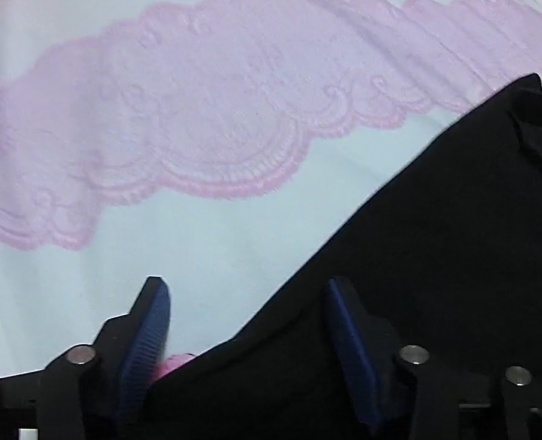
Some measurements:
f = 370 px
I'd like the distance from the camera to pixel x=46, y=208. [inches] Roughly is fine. It's 5in away.
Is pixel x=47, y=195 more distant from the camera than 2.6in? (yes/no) Yes
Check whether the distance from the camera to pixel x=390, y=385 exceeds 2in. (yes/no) Yes
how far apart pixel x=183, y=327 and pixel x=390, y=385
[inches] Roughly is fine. It's about 3in.
